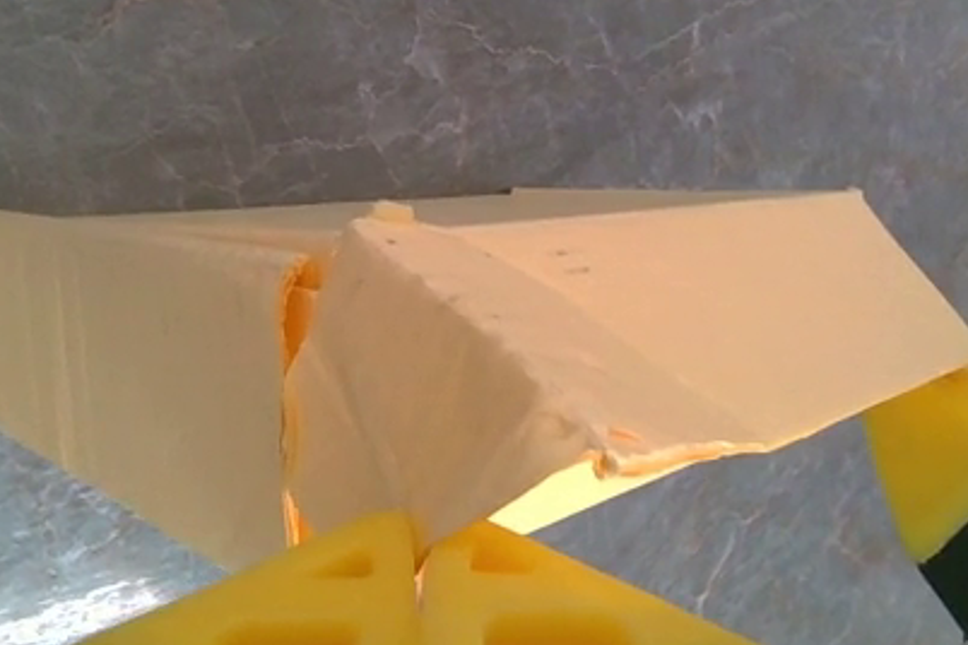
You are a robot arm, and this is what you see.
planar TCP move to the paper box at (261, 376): left: 19 mm, up: 2 mm
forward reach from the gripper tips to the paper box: 28 mm
